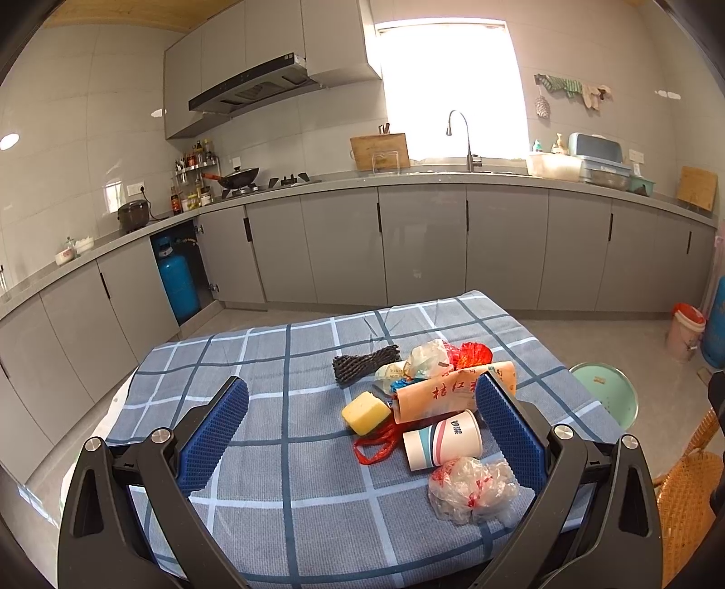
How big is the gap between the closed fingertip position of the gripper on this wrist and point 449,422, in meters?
0.223

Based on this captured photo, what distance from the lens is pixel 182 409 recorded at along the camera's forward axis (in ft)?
1.331

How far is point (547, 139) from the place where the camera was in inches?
51.24

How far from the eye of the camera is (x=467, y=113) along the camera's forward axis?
141.0cm

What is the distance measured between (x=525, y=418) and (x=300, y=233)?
60.32 inches

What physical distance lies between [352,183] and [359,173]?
0.496 metres

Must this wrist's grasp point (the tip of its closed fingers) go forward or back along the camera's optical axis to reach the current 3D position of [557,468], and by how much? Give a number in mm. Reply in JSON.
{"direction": "back", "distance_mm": 81}

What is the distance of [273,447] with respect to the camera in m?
0.346

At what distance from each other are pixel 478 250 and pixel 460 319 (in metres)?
0.816

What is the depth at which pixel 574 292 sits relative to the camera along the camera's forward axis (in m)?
1.196

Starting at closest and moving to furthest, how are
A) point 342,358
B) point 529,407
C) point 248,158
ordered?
point 529,407 → point 342,358 → point 248,158

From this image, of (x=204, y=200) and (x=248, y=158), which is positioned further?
(x=248, y=158)

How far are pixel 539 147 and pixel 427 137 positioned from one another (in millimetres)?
740

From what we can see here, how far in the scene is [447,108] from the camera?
1.434 metres

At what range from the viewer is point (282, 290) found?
1.714 meters

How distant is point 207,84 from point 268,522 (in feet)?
7.922

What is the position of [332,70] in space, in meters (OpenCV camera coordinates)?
(-0.152, -1.306, 1.212)

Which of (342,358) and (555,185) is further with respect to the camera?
(555,185)

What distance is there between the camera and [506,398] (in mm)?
87

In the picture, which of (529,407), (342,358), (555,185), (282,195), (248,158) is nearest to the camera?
(529,407)

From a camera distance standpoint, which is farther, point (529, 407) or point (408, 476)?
point (408, 476)

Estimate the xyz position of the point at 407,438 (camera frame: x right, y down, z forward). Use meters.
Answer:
(0.056, 0.164, 0.294)

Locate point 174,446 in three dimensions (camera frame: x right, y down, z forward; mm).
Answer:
(-56, 45, 63)

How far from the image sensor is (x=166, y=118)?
62.29 inches

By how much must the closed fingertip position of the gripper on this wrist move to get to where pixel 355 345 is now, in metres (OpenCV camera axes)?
(-0.006, 0.060, 0.424)

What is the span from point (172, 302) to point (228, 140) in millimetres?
1411

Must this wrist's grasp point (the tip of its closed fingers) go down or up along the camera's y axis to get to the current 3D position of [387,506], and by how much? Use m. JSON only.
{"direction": "down", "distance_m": 0.203}
